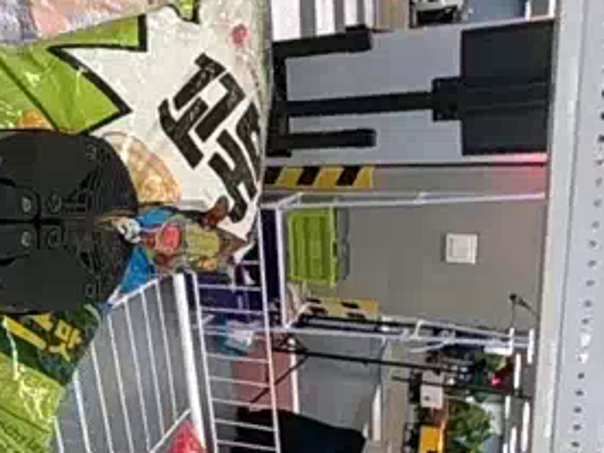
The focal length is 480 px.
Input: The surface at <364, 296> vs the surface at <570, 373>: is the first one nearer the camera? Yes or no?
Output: no
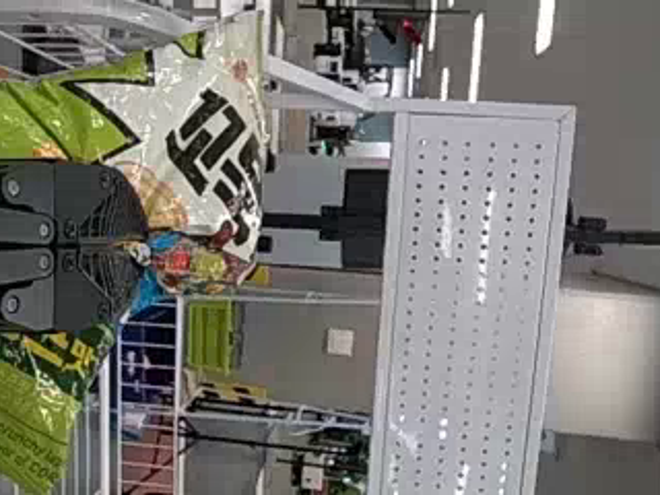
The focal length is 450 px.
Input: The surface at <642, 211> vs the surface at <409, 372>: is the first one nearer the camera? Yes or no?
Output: no
